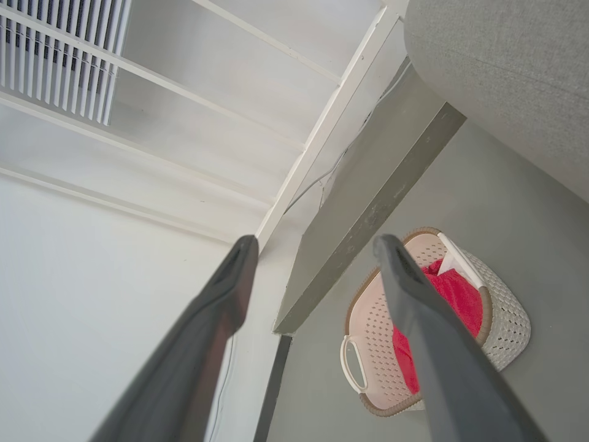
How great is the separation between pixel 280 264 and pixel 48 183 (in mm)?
736

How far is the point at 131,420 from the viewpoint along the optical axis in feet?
0.18

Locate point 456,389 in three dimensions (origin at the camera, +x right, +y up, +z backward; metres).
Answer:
(0.033, -0.034, -0.059)

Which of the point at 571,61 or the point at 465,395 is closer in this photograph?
the point at 465,395

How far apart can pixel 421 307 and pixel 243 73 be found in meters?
1.00

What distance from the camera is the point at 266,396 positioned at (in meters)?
1.05

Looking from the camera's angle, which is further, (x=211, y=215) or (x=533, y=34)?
(x=211, y=215)

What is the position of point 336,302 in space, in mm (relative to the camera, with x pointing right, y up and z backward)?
(131, -249, -904)

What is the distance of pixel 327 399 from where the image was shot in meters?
0.79

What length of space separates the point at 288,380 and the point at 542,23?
109.4 centimetres

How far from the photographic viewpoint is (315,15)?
85.1cm

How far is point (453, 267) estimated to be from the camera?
49.6 centimetres

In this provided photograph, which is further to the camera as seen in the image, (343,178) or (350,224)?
(343,178)

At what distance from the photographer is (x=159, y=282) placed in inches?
37.61

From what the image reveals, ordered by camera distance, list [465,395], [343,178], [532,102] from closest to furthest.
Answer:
[465,395] → [532,102] → [343,178]

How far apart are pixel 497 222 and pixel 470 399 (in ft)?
1.82

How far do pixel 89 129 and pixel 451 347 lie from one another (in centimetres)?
91.1

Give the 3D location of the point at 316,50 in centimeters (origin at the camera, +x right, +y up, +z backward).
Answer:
(7.1, 52.1, -90.5)

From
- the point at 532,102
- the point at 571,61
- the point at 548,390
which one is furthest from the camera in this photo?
the point at 548,390

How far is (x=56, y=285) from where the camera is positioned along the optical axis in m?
0.85

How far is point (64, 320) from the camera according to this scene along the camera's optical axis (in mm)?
852

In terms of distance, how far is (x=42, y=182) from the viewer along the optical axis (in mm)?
830

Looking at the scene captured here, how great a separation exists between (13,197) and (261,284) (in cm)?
75.6
